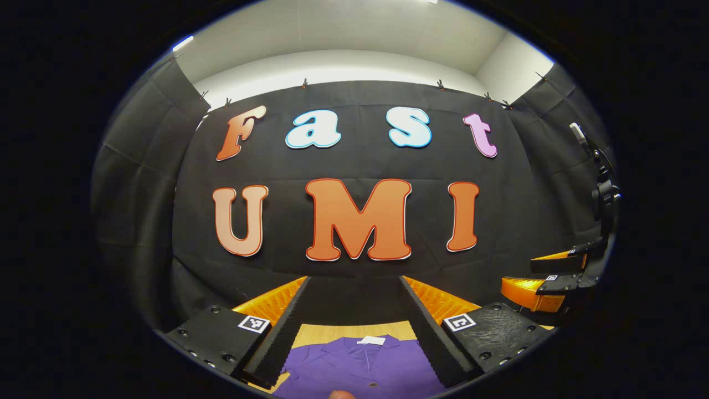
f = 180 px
Question: How far is the spot at pixel (373, 295) from where the picture was taken, in cm?
Answer: about 66.1 cm

Question: i need the depth for the spot at pixel (398, 171)
Report lengths in cm.
Answer: about 67.2 cm

Question: depth from camera for the spot at pixel (360, 308)
Report lengths in cm.
Answer: about 65.8 cm

Question: Tell me the distance between the camera and the wooden table at (354, 331). Report lengths in cm.
Answer: about 61.5 cm

Question: please estimate depth for the spot at pixel (483, 101)
Report lengths in cm.
Answer: about 72.3 cm

